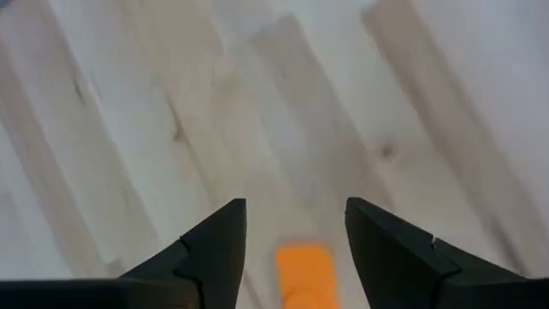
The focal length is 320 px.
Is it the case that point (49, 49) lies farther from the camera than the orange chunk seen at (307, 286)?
Yes

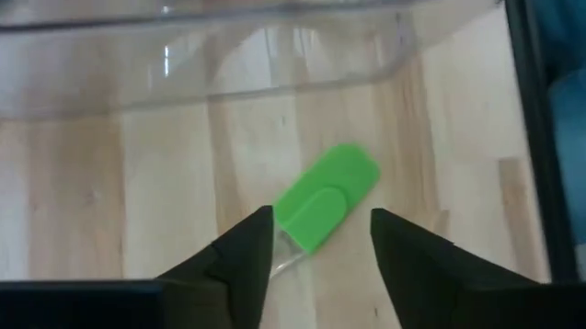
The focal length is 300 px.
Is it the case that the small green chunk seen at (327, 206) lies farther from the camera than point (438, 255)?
Yes

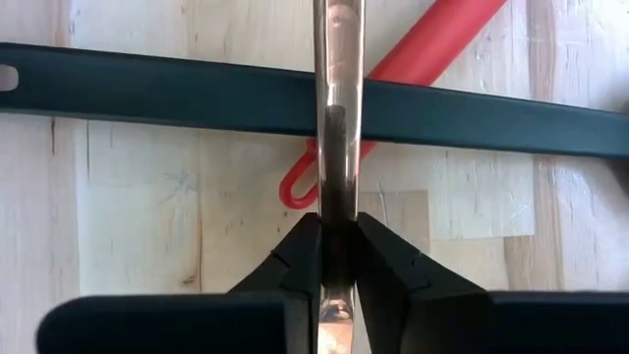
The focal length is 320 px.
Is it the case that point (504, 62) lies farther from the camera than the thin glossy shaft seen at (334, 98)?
Yes

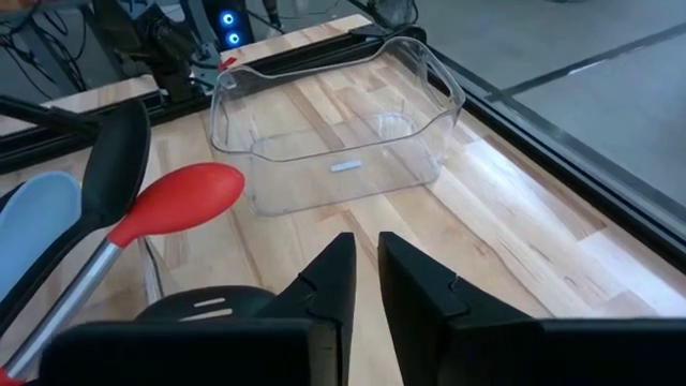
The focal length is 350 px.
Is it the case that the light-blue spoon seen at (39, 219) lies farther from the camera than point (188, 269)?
No

